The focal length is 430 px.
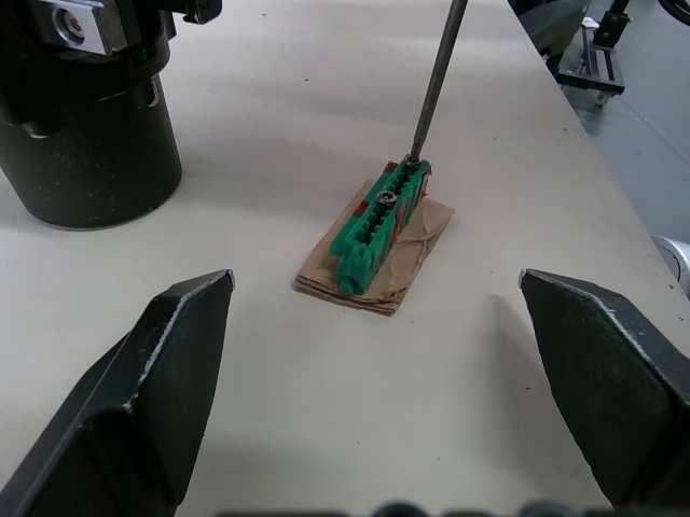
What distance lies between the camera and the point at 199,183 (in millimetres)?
135

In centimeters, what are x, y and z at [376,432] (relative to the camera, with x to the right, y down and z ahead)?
(0.6, 3.5, 8.4)

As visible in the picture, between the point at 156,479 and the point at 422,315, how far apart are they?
2.58 inches

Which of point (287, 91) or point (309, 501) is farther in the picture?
point (287, 91)

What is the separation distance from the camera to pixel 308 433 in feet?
0.271

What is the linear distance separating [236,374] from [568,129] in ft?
0.535

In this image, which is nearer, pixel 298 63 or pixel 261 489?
pixel 261 489

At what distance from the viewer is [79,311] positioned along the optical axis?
99 mm

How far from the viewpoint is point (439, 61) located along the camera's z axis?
93mm

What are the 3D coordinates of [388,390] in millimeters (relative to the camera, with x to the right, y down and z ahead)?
(9, 29, 90)

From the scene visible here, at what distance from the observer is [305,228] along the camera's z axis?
124 mm

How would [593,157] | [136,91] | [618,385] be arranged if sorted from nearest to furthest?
[618,385]
[136,91]
[593,157]

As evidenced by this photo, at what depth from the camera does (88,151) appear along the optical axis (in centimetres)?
10.7

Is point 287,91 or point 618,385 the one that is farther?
point 287,91

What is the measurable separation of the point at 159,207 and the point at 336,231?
55mm

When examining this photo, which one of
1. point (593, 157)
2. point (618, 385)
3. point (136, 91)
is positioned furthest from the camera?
point (593, 157)

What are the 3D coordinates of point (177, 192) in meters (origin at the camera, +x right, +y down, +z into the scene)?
(-0.052, -0.020, 0.132)

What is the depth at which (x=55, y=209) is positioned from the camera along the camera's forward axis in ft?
0.381

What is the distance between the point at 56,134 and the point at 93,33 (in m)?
0.035

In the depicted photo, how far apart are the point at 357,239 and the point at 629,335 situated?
0.194 feet

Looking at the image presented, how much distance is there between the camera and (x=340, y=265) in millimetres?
104

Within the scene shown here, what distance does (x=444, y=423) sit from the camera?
86mm

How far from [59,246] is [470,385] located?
0.112 meters
